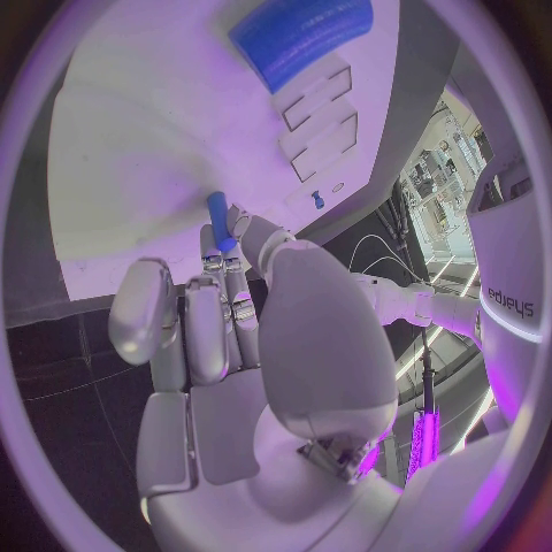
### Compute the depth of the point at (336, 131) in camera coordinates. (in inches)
4.1 in

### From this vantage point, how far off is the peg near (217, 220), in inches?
4.8 in

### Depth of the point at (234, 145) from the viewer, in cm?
10.1 cm

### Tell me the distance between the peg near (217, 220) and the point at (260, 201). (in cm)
7.7 cm

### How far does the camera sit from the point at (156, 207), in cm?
10.9 cm

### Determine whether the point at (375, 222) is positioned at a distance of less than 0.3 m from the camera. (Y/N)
N

